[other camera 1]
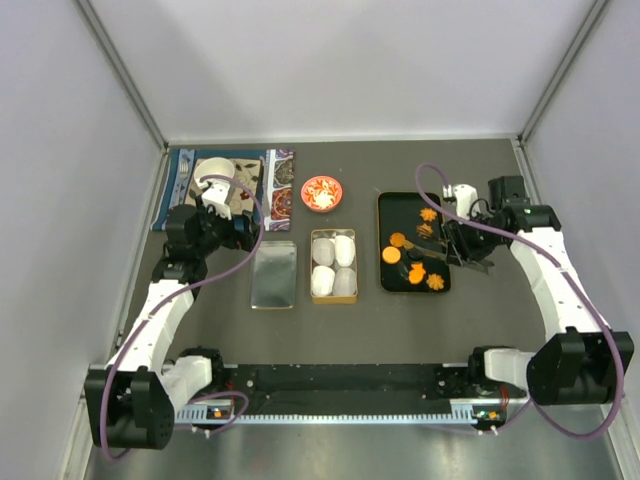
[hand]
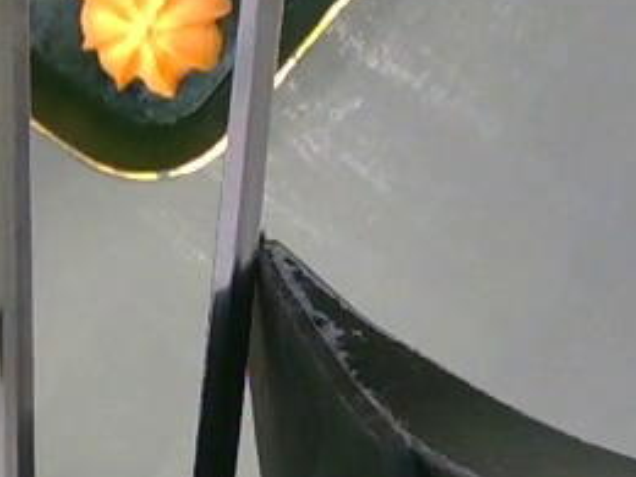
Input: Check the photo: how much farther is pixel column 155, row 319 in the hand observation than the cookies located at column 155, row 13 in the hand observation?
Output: Around 6.2 cm
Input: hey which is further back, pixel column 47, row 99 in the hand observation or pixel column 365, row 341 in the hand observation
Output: Pixel column 47, row 99 in the hand observation
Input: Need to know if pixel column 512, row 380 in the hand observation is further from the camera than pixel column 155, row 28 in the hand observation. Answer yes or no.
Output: Yes
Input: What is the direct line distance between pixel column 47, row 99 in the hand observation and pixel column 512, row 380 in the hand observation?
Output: Around 17.0 cm
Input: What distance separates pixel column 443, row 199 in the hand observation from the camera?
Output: Around 29.6 cm
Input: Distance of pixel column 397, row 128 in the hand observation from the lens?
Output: Around 28.6 cm
